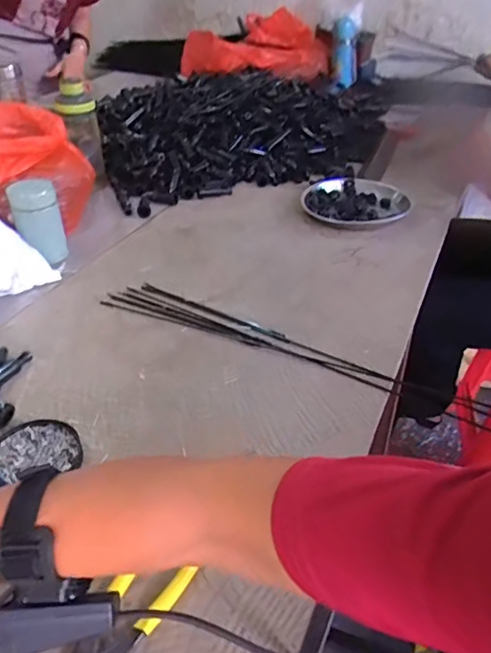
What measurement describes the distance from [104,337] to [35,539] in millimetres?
371

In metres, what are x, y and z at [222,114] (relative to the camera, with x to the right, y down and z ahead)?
(-0.049, -0.457, 1.119)

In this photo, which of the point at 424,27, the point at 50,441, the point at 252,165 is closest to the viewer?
the point at 50,441

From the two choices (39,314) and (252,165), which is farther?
(252,165)

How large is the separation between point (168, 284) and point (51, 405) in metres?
0.26

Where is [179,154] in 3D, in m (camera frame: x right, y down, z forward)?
(-0.133, -0.347, 1.047)

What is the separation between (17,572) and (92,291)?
48.7 centimetres

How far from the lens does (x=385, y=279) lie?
2.397 ft

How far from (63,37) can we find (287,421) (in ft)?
5.58

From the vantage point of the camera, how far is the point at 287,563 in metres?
0.27

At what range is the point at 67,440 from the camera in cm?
49.3

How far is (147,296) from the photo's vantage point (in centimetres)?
70.9

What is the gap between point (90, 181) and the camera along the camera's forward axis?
89.0cm

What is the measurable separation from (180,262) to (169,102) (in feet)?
2.18

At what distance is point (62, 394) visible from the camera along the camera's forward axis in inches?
21.96

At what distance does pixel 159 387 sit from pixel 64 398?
10.0cm

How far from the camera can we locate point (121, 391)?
556 mm

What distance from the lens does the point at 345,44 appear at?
151.4 cm

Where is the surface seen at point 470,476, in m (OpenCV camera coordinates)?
(0.104, 0.070, 0.241)

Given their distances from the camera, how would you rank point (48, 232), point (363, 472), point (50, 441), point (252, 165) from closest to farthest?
point (363, 472) < point (50, 441) < point (48, 232) < point (252, 165)

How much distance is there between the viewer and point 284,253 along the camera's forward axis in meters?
0.81

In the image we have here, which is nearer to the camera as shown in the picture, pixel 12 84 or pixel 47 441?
pixel 47 441

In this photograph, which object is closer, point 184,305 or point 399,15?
point 184,305
